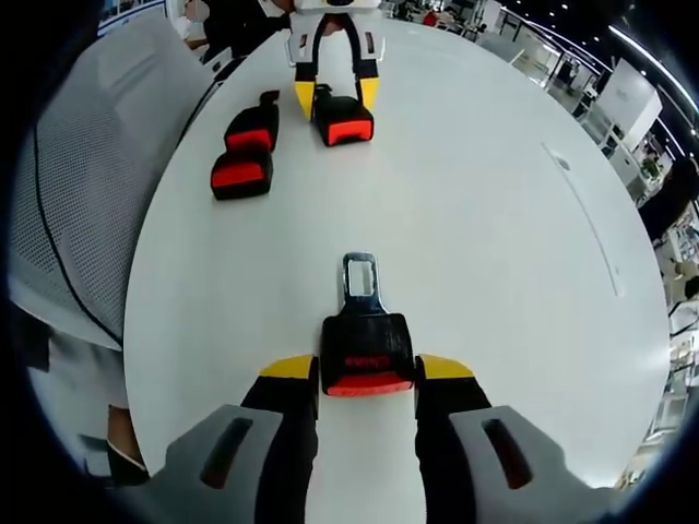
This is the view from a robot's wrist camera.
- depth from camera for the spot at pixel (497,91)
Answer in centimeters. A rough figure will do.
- 39 centimeters
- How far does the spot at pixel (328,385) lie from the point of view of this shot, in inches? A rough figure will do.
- 4 inches
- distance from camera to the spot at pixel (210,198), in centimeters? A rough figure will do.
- 18 centimeters
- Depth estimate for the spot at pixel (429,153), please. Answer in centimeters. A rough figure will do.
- 22 centimeters
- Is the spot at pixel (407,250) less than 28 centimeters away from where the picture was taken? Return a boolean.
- true
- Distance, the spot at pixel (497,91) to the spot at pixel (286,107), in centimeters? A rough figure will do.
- 53 centimeters
